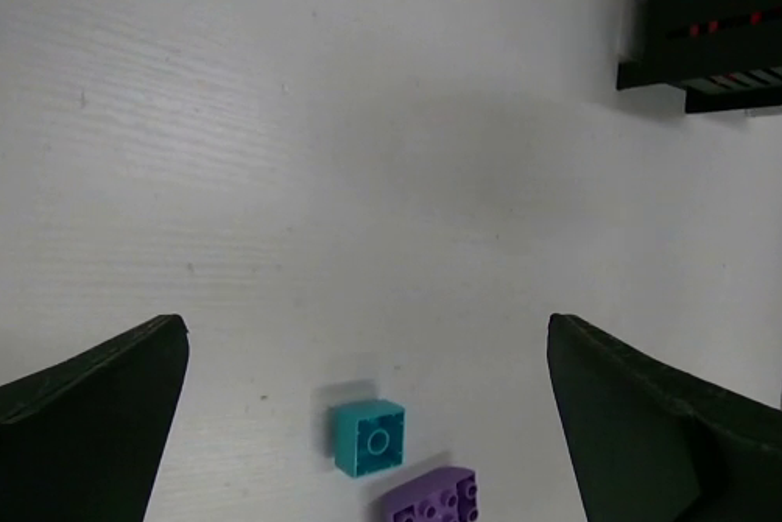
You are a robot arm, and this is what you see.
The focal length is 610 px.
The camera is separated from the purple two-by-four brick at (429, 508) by 34 centimetres.
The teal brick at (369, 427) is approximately 4 centimetres in width.
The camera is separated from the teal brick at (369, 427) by 31 centimetres.
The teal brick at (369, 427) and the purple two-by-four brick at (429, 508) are 7 centimetres apart.
